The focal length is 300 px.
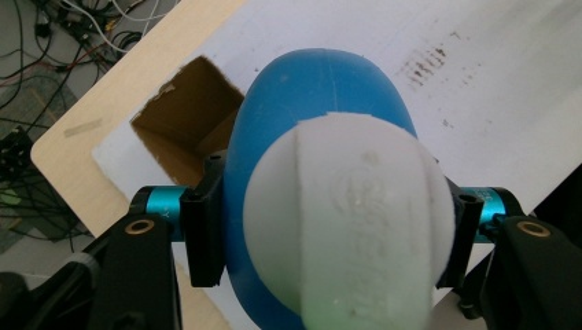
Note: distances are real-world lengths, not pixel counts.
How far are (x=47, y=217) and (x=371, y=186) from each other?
1.471 meters

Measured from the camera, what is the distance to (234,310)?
0.404 m

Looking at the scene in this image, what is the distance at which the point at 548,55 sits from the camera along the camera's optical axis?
417mm

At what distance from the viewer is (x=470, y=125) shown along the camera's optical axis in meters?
0.412

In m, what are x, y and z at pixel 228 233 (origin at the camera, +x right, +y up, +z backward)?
(-0.018, -0.020, -0.087)

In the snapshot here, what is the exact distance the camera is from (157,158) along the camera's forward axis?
266mm

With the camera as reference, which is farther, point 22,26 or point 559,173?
point 22,26

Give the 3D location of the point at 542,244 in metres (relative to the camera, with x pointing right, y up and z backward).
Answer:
(0.055, -0.017, -0.065)

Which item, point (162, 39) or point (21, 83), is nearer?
point (162, 39)

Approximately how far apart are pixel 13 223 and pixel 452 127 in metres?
1.538

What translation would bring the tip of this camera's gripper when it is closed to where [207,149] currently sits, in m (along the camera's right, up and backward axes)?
(-0.128, 0.030, -0.310)

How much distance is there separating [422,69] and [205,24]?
0.331m

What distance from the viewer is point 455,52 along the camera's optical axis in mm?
424

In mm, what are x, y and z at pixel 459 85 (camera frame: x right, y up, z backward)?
(237, 112, -419)

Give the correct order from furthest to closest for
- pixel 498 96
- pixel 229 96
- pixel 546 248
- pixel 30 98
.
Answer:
pixel 30 98 → pixel 498 96 → pixel 229 96 → pixel 546 248

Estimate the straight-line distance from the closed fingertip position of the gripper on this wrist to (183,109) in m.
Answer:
0.257

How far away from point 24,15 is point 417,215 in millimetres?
1816

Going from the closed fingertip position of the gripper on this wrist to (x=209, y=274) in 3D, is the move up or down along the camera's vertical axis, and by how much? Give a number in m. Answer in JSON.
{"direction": "down", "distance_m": 0.024}

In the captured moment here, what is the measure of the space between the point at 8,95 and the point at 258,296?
1.698 m

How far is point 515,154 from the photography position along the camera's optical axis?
405 millimetres

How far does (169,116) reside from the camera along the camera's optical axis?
1.033 feet

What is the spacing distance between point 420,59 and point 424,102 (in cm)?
6.3

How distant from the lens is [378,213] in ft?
0.173

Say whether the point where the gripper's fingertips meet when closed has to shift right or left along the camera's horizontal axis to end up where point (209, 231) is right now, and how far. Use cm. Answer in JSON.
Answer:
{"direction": "left", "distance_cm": 3.2}

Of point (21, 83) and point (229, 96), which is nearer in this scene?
point (229, 96)

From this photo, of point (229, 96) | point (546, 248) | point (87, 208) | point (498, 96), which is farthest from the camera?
point (87, 208)

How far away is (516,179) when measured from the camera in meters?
0.401
